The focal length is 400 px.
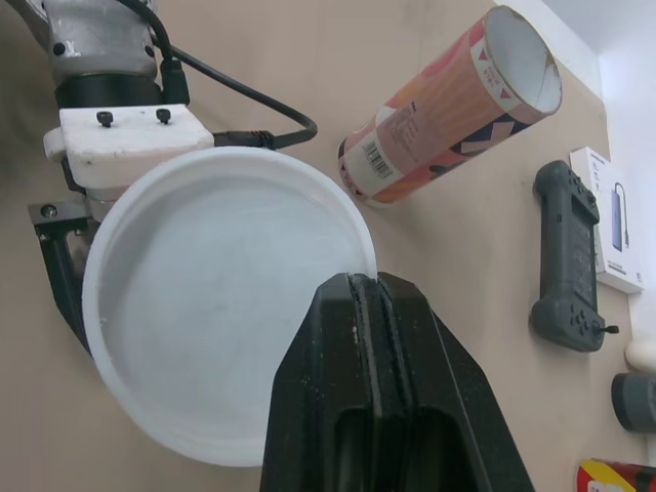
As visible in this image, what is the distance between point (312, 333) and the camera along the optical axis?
7.0 centimetres

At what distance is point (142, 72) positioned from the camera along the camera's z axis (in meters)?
0.20

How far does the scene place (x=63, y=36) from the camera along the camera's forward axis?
0.18m

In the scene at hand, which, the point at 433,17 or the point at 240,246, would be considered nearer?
the point at 240,246

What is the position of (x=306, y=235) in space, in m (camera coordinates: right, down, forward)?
(-0.007, -0.003, 0.107)

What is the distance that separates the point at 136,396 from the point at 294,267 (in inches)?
1.88

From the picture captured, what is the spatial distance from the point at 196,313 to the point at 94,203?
0.10 meters

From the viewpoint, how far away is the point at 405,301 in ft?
0.24

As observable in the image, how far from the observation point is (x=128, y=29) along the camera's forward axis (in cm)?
19.6

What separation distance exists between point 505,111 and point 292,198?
0.580 ft

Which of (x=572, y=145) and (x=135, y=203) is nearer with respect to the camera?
(x=135, y=203)

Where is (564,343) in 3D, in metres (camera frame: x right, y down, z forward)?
(0.243, 0.102, 0.416)

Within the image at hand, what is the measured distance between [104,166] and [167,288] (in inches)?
3.17

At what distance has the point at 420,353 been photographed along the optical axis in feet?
0.21

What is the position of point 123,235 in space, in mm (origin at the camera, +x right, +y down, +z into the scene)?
(-47, -2, 90)

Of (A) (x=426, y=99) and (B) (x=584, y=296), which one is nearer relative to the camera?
(A) (x=426, y=99)

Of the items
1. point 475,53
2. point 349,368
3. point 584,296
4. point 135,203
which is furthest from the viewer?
point 584,296

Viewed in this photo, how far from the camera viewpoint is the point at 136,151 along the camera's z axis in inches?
6.04

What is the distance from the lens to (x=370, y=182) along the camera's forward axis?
0.32 meters

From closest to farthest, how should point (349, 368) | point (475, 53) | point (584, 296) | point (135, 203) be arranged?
point (349, 368)
point (135, 203)
point (475, 53)
point (584, 296)

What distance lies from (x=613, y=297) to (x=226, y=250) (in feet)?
1.96

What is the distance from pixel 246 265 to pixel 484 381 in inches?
2.53

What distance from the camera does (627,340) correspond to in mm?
525
